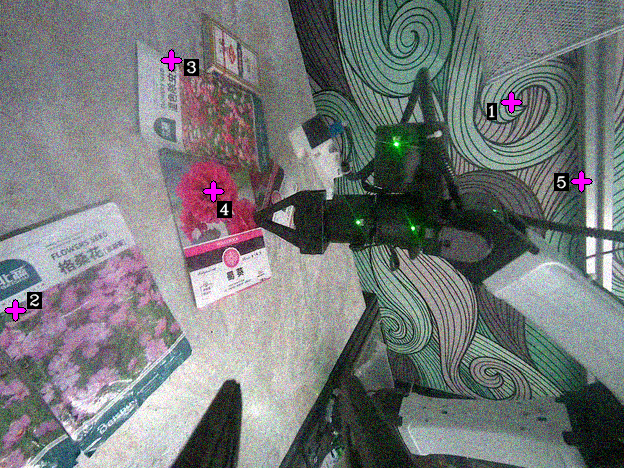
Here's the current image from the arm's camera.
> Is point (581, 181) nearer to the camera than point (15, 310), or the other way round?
point (15, 310)
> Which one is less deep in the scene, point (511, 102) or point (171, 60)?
point (171, 60)
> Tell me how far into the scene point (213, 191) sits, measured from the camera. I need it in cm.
approximately 32.6 cm
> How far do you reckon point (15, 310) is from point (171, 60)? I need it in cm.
approximately 27.6 cm
